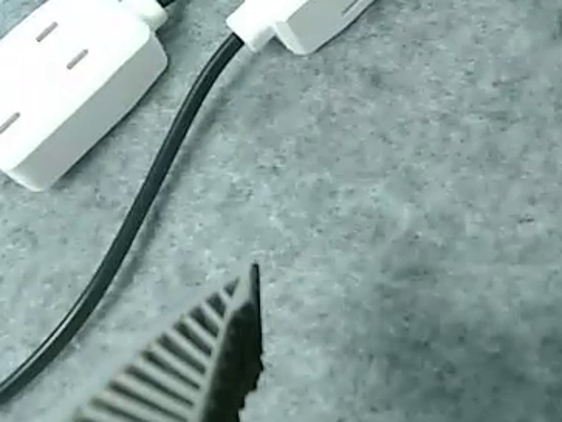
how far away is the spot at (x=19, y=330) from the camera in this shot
The depth is 182 mm.
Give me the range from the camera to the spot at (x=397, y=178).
About 168 mm.
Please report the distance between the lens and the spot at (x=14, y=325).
Estimated at 182 mm.
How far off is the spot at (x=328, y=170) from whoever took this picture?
The camera is 172 mm from the spot at (x=328, y=170).
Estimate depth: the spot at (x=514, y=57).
About 168 mm.
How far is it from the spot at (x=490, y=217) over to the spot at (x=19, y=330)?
roughly 119 mm
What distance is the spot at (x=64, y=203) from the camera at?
It's roughly 187 mm from the lens.
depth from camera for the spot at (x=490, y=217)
It's roughly 161 mm from the lens.
